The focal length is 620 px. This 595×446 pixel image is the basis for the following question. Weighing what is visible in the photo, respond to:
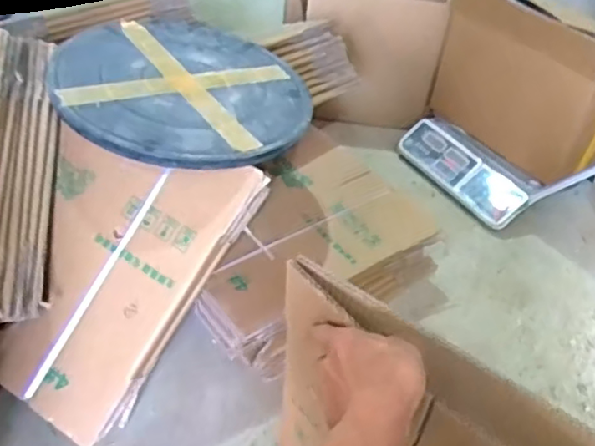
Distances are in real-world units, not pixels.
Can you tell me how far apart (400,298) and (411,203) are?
0.200m

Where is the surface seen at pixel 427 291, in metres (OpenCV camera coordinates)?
(0.261, 0.138, 1.249)

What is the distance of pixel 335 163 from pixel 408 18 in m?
0.447

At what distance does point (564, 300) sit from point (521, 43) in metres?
0.502

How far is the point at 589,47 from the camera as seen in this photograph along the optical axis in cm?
110.7

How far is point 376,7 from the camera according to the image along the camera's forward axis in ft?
4.551

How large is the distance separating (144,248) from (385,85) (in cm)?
85.2

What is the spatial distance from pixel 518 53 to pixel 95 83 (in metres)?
0.779

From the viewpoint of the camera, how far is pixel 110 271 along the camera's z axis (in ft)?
2.755

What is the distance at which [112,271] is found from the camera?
33.08 inches

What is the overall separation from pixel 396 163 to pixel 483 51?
1.091ft

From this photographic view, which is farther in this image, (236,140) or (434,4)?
(434,4)

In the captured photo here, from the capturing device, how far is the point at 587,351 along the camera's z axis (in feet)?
3.685

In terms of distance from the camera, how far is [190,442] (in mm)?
971

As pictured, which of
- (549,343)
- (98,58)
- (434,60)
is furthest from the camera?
(434,60)

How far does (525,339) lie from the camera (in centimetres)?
119.1

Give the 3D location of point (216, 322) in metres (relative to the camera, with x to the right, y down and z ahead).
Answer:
(-0.123, 0.153, 0.952)

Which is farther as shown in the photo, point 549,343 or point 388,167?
point 388,167

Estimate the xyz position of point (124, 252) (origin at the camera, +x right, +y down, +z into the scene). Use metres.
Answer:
(-0.230, 0.040, 0.830)

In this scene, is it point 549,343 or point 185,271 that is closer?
point 185,271

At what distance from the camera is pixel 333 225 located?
111.5cm

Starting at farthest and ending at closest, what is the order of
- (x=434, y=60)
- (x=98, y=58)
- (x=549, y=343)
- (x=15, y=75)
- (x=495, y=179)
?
(x=434, y=60)
(x=495, y=179)
(x=549, y=343)
(x=98, y=58)
(x=15, y=75)

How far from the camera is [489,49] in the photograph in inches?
48.77
